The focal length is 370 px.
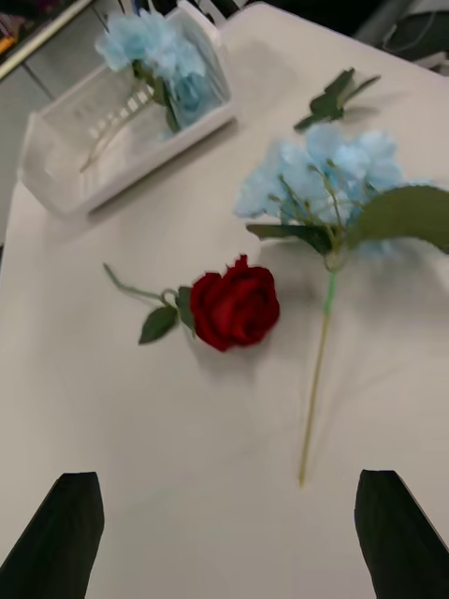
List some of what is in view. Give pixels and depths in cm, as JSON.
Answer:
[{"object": "red flower", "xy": [235, 305], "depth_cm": 31.2}, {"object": "blue flower", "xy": [317, 178], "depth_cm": 30.1}]

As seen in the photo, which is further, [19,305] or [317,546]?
[19,305]

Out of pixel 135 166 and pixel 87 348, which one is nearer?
pixel 87 348

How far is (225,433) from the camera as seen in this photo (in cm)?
31.5

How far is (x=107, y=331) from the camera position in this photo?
0.459 m

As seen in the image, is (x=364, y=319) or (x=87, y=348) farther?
(x=87, y=348)

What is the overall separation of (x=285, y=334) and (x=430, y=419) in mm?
132

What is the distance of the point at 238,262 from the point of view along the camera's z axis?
33.0 centimetres

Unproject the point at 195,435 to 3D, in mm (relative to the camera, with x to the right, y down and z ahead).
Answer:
(-22, 120, 327)

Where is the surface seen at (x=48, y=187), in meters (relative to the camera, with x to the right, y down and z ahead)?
(-0.283, -0.187, 0.604)

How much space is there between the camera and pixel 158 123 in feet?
2.268

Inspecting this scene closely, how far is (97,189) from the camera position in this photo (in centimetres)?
59.4

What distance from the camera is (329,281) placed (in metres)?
0.344

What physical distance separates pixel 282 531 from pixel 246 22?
92.5 cm

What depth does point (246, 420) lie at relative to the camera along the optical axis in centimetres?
31.3

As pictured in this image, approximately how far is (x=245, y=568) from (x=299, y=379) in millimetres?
142

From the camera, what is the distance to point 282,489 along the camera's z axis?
0.890 ft

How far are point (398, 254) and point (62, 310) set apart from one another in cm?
44.2
